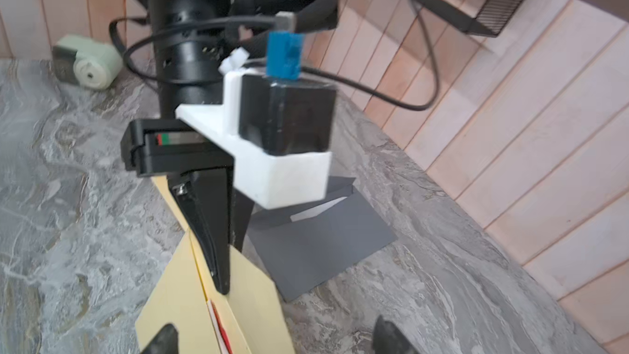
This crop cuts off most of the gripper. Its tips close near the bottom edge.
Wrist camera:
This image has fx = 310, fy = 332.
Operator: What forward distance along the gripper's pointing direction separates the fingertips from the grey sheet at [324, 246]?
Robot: 0.283 meters
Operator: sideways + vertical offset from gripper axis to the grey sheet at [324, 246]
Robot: right by 0.059 meters / down by 0.206 meters
